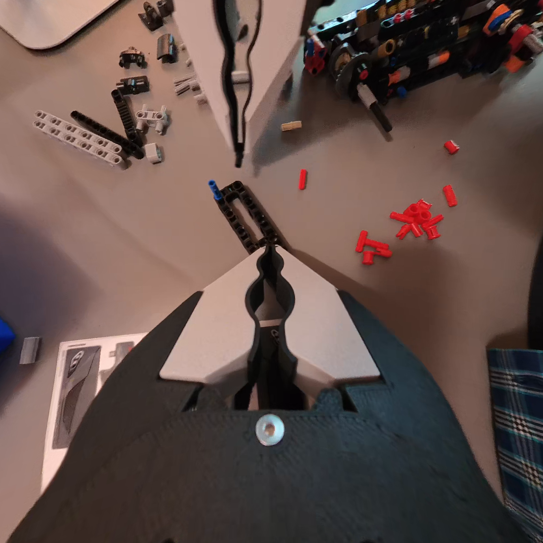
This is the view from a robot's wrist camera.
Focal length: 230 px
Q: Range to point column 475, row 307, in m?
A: 0.145
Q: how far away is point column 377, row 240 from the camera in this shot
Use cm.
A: 15.8
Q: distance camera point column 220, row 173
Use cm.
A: 17.7
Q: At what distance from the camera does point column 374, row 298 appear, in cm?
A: 15.0
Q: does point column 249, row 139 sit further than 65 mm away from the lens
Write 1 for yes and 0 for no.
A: 1
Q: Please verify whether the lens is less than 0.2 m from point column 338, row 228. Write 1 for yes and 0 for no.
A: 1
